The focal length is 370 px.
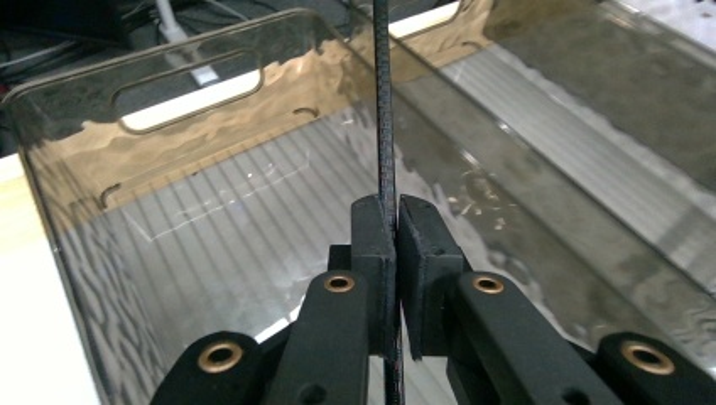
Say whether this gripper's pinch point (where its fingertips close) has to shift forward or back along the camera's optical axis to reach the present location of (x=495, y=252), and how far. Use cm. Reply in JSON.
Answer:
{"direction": "forward", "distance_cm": 6.1}

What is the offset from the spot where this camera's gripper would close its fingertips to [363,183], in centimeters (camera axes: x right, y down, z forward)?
(-0.6, -1.9, 12.6)

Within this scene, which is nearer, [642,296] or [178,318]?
[642,296]

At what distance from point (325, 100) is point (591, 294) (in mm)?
189

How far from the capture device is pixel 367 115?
0.21 metres

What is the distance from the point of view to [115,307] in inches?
5.67

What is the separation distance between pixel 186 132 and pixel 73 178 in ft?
0.21

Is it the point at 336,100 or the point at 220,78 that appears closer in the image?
the point at 220,78

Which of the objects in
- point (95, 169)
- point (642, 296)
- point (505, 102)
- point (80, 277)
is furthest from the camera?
point (505, 102)

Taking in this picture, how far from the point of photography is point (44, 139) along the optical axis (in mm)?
181

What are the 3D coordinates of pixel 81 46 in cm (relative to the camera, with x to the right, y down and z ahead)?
(-91.6, -52.0, 120.9)

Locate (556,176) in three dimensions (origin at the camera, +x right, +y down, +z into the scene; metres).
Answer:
(0.088, -0.011, 0.161)

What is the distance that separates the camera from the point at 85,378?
0.17 meters

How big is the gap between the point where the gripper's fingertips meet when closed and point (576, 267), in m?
0.08

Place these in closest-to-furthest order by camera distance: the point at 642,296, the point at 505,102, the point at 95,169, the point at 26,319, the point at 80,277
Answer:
the point at 80,277 → the point at 642,296 → the point at 26,319 → the point at 95,169 → the point at 505,102

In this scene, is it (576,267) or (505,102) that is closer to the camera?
(576,267)

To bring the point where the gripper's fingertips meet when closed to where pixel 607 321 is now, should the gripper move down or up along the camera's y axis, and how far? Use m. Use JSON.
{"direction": "down", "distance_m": 0.037}

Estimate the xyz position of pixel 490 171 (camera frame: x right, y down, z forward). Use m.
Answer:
(0.070, -0.016, 0.190)

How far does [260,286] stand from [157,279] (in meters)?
0.06

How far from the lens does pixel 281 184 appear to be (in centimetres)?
23.4

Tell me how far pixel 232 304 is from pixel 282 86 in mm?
139

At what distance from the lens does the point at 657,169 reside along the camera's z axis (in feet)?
0.87

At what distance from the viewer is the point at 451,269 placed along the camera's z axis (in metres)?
0.08

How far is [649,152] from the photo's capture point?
0.27m

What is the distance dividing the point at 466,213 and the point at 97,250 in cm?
17.0

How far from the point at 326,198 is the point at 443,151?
0.09 meters

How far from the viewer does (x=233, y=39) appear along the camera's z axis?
20.2 cm
